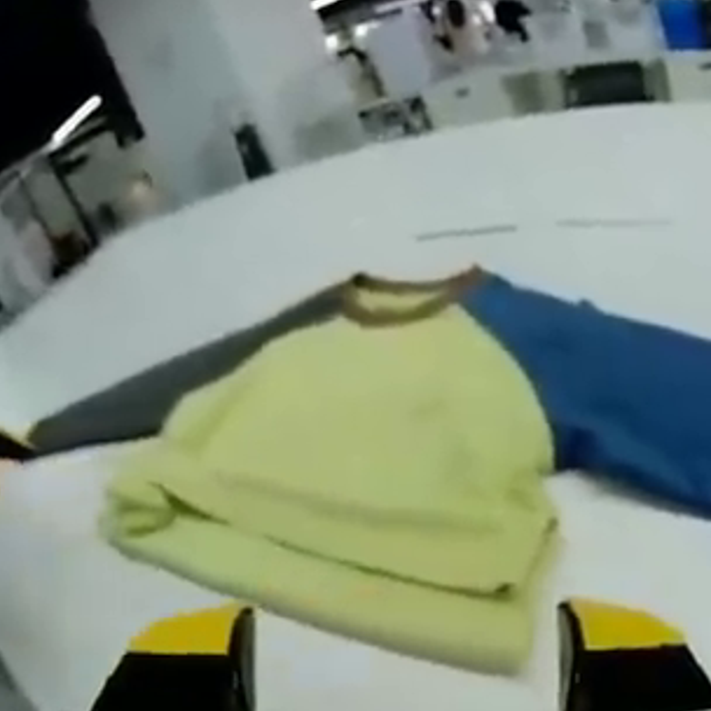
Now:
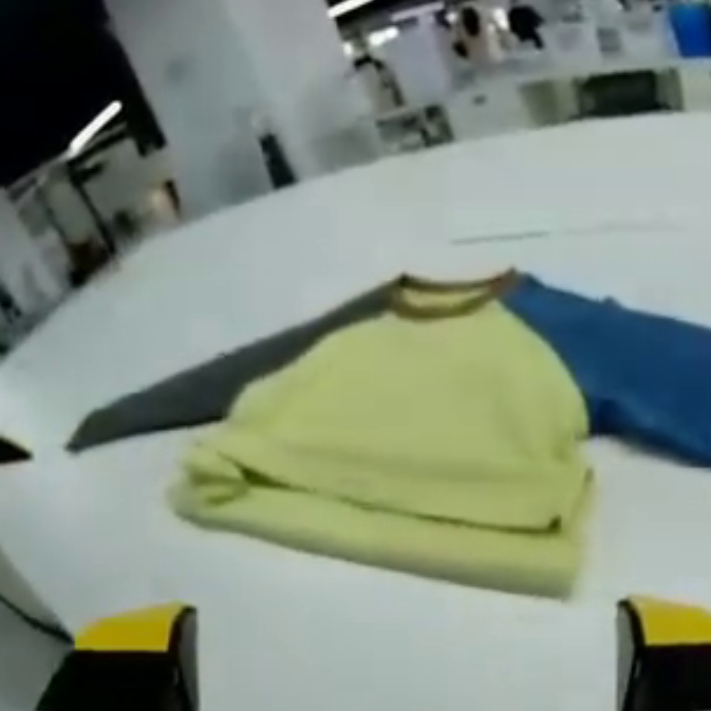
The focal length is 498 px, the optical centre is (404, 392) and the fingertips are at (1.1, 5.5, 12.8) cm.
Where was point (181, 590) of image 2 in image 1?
[114, 630]
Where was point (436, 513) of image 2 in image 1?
[373, 564]
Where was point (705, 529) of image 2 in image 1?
[690, 593]
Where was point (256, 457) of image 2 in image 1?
[183, 483]
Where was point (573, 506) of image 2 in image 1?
[529, 565]
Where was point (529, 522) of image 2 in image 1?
[477, 583]
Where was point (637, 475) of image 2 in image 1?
[610, 521]
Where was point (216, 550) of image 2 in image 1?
[139, 587]
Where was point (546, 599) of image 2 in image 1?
[493, 676]
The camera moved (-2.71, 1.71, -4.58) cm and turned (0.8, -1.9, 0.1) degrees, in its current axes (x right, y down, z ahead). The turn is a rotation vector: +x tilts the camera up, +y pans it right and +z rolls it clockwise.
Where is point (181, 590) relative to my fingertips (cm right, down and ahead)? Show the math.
Same point in image 1: (114, 630)
Lens distortion: too large to triangulate
Depth ≈ 29.9 cm
Right of the camera ≈ -15.4 cm
Down from the camera ≈ 13.6 cm
From the fingertips = (right, down, depth) - fingertips = (-15.4, 13.6, 29.9) - (1.1, 5.5, 12.8) = (-16.5, 8.1, 17.1) cm
Between the fingers? no
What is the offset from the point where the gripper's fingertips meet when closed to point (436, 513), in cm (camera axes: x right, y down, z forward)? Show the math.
Same point in image 1: (373, 564)
Lens distortion: small
With the camera's turn undone = (373, 564) rotated by (-0.8, 1.9, -0.1) degrees = (390, 572)
Shift in y = 572 - 513 = 59 px
Pixels from centre = 572 - 392 = 180 px
Depth = (focal length * move down - pixels from centre * move ahead) / shift = (498 * 1.71 - 180 * (-4.58)) / 59 = (851.58 - (-824.4)) / 59 = 1675.98 / 59 = 28.4 cm
Right of the camera ≈ 1.9 cm
Down from the camera ≈ 7.1 cm
From the fingertips = (right, down, depth) - fingertips = (1.9, 7.1, 28.4) - (1.1, 5.5, 12.8) = (0.8, 1.6, 15.6) cm
Between the fingers? no
